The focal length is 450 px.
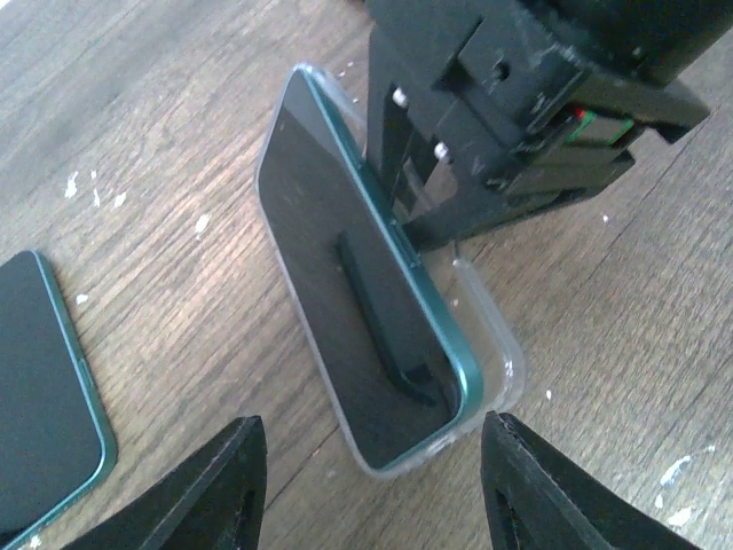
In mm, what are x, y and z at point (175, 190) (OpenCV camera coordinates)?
(-113, -51, 258)

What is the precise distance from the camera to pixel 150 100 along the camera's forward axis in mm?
301

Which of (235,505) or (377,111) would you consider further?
(377,111)

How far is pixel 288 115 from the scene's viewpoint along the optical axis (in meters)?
0.185

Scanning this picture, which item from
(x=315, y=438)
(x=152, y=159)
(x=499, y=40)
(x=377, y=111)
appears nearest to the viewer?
(x=499, y=40)

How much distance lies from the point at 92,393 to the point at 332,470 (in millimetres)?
123

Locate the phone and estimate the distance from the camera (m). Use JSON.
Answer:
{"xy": [344, 275], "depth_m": 0.159}

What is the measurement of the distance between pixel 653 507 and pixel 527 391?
51mm

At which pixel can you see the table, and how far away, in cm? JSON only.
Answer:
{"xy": [150, 127], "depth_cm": 28.8}

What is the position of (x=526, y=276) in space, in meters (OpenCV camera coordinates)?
(0.063, -0.001, 0.183)

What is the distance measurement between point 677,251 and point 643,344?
0.134ft

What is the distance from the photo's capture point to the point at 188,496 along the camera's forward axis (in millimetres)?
61

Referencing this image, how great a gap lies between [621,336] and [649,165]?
78mm

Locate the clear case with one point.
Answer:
(495, 344)

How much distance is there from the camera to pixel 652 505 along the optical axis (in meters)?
0.142

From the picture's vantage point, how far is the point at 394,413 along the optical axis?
0.462 feet

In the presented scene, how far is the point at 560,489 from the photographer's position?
0.061 metres

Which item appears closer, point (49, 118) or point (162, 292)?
point (162, 292)

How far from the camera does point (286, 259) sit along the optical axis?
20.2cm

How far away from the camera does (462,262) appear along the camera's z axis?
0.141 metres
